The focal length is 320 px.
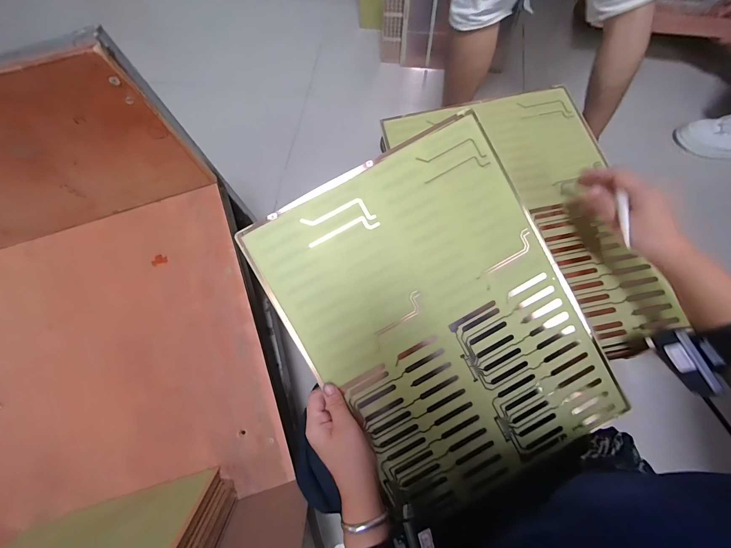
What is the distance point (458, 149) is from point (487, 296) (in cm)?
18.5

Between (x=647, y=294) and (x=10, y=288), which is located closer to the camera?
(x=647, y=294)

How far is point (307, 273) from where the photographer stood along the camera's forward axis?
378 mm

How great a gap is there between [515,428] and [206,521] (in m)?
0.460

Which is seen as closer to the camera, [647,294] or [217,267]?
[647,294]

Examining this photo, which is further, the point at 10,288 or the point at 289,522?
the point at 10,288

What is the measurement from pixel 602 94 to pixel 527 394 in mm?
817

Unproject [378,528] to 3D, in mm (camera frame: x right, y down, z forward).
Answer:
(15, 270, 338)

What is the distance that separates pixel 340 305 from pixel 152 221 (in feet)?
1.481

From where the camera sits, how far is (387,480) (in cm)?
39.4

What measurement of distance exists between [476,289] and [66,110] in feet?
1.862

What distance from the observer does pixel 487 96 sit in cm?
124.1

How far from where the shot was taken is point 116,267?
1.929ft

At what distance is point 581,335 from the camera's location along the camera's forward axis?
40.0cm

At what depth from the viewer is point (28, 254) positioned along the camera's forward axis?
0.593 meters

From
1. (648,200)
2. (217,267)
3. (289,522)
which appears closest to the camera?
(648,200)

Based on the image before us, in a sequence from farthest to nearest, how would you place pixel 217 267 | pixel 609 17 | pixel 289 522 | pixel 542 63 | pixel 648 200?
1. pixel 542 63
2. pixel 609 17
3. pixel 217 267
4. pixel 289 522
5. pixel 648 200

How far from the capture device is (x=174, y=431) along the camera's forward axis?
0.570 metres

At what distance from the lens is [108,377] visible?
55.8cm

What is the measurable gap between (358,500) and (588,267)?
426 mm

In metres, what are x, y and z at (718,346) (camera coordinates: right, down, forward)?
(0.359, 0.073, 0.323)

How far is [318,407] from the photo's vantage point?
0.378 meters

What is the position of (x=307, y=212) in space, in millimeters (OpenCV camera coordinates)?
(-69, -73, 377)
